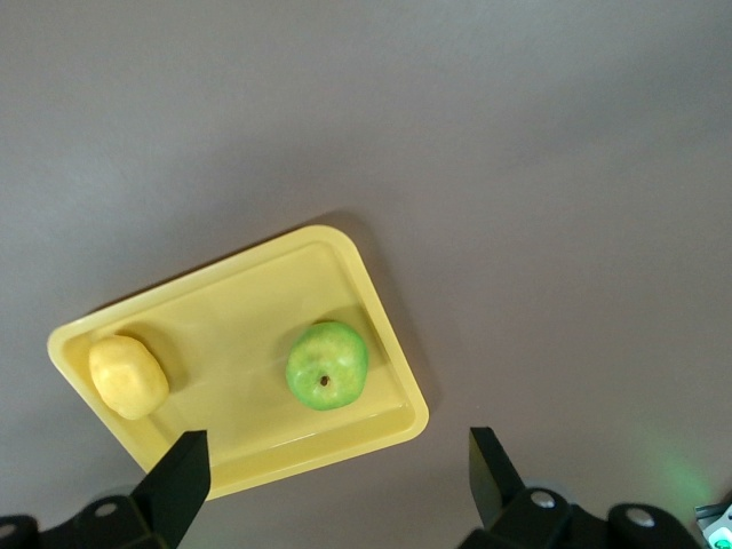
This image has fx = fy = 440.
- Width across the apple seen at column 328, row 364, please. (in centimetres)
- 7.5 centimetres
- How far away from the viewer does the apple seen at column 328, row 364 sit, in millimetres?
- 396 millimetres
